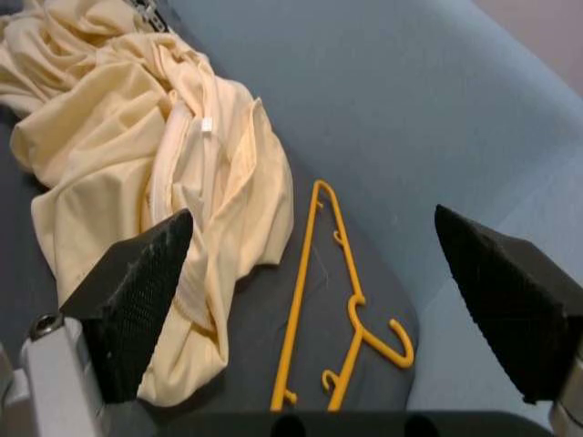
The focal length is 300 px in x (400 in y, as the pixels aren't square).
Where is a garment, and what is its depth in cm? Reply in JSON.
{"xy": [138, 154], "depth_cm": 25.7}
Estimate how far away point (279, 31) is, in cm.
63.8
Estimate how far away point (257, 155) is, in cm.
37.3
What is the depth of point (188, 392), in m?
0.23
